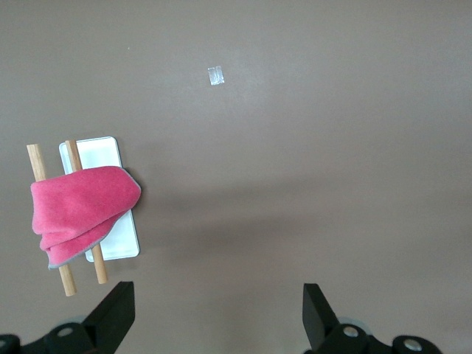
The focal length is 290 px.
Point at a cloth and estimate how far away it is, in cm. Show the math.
Location: (77, 206)
Edge pixels: (71, 174), (100, 240)
Apparent size = sqrt((100 - 71)^2 + (240 - 174)^2) = 72 px
Real size: about 11.5 cm
Distance = focal length * real size / apparent size = 290 * 11.5 / 72 = 46.3 cm
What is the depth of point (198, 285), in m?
0.590
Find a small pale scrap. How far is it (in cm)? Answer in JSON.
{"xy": [215, 73], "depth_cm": 51.5}
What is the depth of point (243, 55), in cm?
51.1
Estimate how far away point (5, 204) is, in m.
0.555
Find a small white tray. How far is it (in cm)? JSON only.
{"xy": [99, 151], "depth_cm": 53.6}
